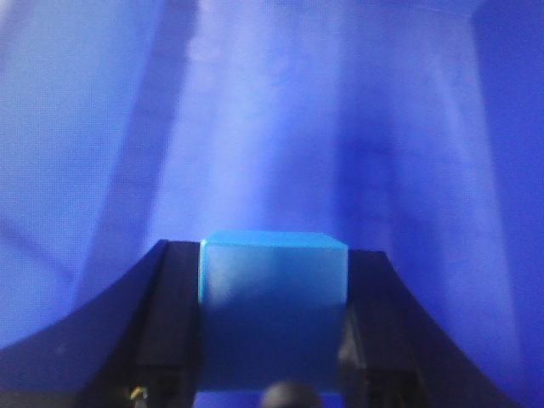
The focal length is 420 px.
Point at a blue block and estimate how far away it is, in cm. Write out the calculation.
Location: (273, 288)
Opposite edges: (200, 310), (344, 311)
Apparent size = √((344 − 200)² + (311 − 310)²) = 144 px
Physical size ≈ 3.2 cm
Depth = focal length × physical size ÷ apparent size = 420 × 3.2 ÷ 144 = 9.3 cm
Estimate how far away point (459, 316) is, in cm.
30.3
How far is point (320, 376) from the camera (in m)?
0.097
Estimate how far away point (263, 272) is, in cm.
9.3
